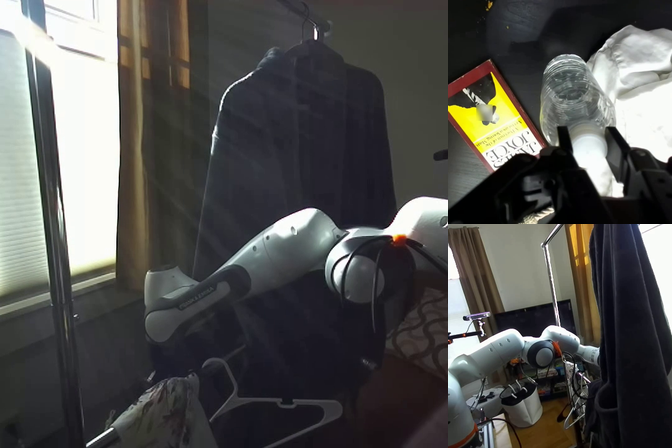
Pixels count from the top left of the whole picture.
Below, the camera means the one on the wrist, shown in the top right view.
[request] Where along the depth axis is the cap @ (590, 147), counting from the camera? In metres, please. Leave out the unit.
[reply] 0.154
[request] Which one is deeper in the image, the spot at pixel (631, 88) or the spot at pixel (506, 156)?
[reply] spot at pixel (506, 156)
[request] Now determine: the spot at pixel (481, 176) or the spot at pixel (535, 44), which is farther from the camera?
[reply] spot at pixel (481, 176)
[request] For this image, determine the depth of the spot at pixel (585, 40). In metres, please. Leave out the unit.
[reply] 0.350
